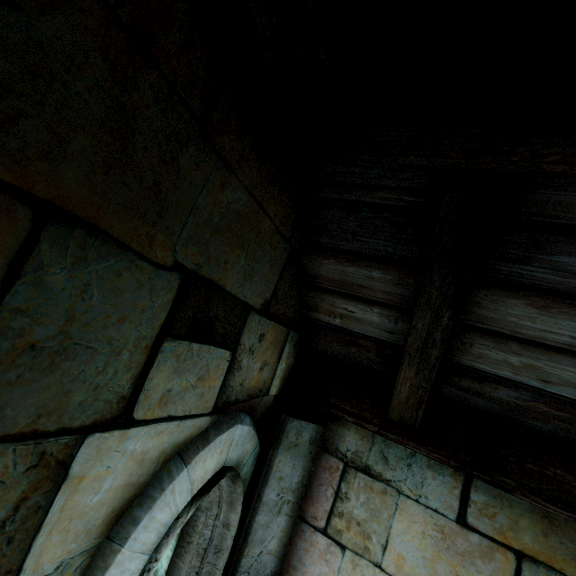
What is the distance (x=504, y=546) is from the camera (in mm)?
1552

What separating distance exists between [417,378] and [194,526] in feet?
5.26

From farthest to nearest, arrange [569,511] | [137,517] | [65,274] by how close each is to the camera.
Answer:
1. [569,511]
2. [137,517]
3. [65,274]

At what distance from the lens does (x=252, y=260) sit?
1.36m

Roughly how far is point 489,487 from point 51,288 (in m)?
2.26

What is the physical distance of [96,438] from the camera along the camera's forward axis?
86cm

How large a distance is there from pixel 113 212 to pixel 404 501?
7.06ft

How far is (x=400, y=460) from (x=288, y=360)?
945 mm

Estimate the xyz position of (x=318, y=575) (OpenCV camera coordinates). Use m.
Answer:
(0.19, 1.80, 1.80)

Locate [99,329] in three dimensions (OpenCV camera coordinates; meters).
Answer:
(-0.51, 0.11, 0.78)

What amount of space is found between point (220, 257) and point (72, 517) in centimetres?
93

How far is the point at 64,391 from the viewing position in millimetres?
741

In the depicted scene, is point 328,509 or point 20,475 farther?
point 328,509

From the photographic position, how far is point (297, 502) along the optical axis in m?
1.85

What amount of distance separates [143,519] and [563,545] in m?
2.05

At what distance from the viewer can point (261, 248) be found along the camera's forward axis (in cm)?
141

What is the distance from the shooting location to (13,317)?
2.00 ft

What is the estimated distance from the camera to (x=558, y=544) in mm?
1486

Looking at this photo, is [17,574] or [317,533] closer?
[17,574]

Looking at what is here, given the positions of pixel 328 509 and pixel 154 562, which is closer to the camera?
pixel 154 562

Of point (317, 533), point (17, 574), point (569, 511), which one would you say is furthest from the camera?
point (317, 533)

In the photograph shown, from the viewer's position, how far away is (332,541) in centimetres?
183

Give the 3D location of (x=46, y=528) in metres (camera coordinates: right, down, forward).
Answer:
(-0.66, 0.66, 0.79)
